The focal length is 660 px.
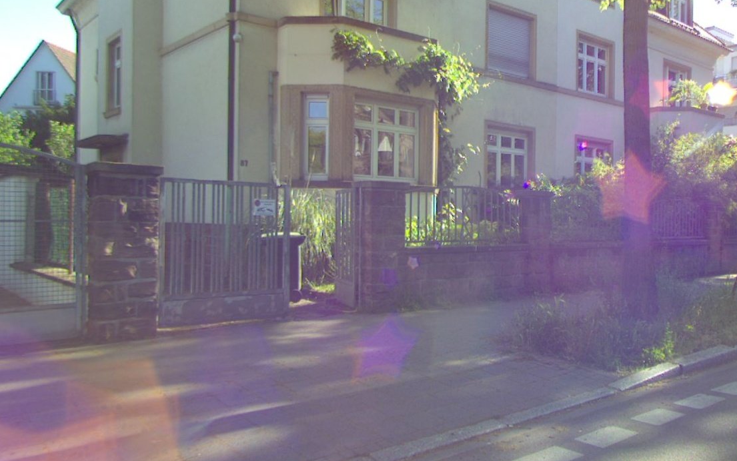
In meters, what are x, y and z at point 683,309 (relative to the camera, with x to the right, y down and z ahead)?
(3.90, 0.95, 7.78)

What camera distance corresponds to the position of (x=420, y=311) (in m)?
9.30

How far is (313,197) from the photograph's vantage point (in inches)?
536

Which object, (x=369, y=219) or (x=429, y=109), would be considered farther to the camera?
(x=429, y=109)

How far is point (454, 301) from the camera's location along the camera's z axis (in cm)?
1018

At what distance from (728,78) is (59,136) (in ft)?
121

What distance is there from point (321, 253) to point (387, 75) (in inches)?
164

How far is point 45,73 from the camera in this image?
57.2 metres

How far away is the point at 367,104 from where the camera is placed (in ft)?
50.2

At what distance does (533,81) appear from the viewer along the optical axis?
18555mm

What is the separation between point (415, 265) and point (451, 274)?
76 cm

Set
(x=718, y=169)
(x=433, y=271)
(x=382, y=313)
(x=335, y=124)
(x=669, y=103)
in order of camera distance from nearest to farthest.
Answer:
1. (x=382, y=313)
2. (x=433, y=271)
3. (x=335, y=124)
4. (x=718, y=169)
5. (x=669, y=103)

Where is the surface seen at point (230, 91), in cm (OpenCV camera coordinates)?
(-269, -268, 1361)

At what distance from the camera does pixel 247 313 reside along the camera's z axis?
8448 millimetres

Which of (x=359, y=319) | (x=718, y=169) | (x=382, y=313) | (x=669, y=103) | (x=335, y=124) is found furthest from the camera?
(x=669, y=103)

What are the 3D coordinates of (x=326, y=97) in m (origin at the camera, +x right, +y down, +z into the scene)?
(-0.83, -2.62, 13.75)

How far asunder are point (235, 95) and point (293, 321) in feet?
21.8

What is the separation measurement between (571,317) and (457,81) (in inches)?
309

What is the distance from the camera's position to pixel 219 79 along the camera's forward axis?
14.2 metres

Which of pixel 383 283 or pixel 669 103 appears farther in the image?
pixel 669 103

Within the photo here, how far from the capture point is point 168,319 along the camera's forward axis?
25.9 feet

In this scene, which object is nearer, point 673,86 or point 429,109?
point 429,109

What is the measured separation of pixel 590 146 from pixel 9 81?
169 ft
